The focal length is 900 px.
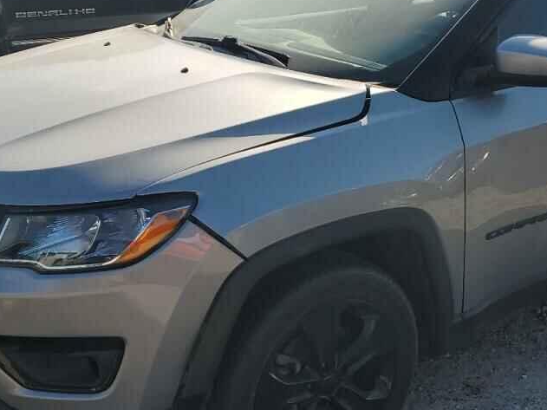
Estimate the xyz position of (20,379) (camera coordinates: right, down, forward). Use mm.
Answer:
(-643, 447, 2399)

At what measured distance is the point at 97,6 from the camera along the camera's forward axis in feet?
19.7

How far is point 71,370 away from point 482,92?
4.97ft

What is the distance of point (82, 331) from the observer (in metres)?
2.31

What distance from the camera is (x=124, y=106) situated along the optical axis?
2.71 m

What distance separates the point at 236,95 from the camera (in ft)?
8.91

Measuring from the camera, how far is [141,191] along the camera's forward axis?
2307 mm

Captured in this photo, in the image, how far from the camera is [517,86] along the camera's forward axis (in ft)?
9.53

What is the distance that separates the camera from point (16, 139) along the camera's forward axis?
2.57m

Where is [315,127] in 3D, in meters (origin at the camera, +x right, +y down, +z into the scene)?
(0.12, -0.22, 2.58)

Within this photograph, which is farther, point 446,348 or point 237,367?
point 446,348

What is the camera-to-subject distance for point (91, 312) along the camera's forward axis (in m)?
2.30

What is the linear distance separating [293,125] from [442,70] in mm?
595

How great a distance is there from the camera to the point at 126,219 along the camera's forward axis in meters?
2.31

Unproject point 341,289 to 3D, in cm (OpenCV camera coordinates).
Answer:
(20, 25, 260)

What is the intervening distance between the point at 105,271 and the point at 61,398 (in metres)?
0.37

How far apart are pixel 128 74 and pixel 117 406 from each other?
1.14 m

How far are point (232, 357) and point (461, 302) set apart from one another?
888mm

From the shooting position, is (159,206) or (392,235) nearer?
(159,206)

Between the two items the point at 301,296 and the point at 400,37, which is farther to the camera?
the point at 400,37

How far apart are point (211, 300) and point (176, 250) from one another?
6.8 inches
